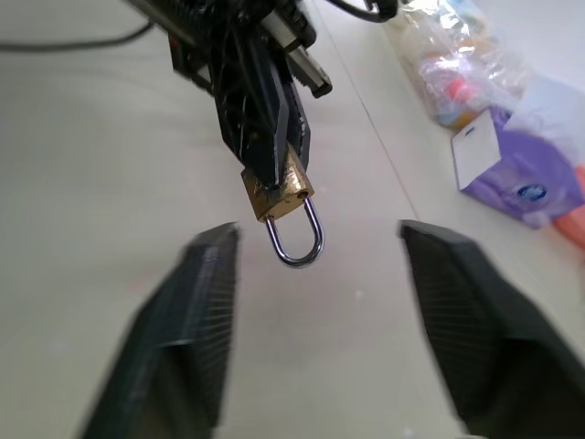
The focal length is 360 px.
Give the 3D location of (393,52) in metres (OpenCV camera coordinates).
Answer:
(0.139, -0.219, 0.469)

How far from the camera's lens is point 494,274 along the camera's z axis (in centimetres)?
6.9

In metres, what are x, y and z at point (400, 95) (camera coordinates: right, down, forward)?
(0.134, -0.147, 0.425)

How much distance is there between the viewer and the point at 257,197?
0.130 m

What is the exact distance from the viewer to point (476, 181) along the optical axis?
1.141 ft

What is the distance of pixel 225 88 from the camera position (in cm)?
13.0

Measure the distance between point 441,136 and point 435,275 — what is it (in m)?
0.372

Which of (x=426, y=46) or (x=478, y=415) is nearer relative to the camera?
(x=478, y=415)

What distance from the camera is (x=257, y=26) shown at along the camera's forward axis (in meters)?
0.136

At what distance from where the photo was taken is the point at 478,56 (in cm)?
44.5

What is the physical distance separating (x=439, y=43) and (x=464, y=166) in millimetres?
209

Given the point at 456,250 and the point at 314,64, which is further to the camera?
the point at 314,64

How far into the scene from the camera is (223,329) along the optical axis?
7.4 centimetres

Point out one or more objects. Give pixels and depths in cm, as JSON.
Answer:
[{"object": "small brass padlock", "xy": [280, 190], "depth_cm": 12.3}]

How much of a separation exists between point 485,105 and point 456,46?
0.114 metres

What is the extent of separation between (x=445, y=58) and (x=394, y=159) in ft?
0.650

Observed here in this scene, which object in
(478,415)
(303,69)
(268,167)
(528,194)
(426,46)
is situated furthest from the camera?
(426,46)

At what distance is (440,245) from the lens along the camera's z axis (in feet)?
0.256
